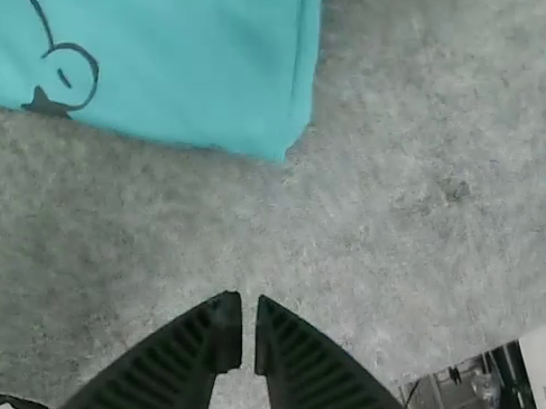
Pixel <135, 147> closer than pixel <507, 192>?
Yes.
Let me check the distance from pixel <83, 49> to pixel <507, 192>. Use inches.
9.0 inches.
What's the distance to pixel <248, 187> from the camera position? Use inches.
10.1 inches.
